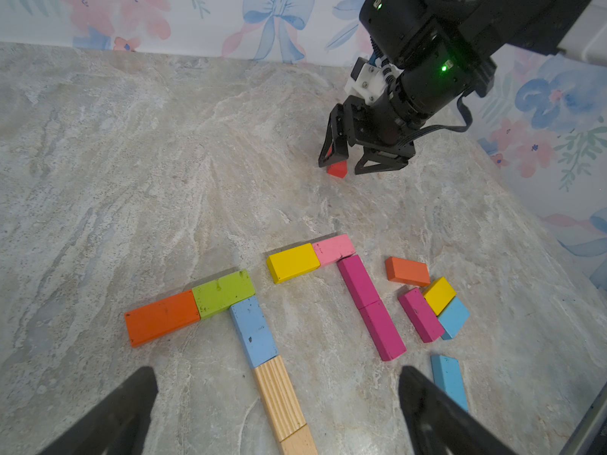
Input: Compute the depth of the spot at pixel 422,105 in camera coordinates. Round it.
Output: 28 centimeters
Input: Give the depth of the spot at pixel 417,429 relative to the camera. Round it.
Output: 9 centimeters
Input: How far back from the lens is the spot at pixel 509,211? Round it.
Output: 56 centimeters
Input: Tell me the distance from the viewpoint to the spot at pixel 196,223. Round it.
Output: 29 centimeters
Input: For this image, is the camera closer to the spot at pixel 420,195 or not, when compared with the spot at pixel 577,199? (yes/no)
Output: yes
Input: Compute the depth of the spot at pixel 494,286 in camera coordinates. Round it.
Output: 43 centimeters
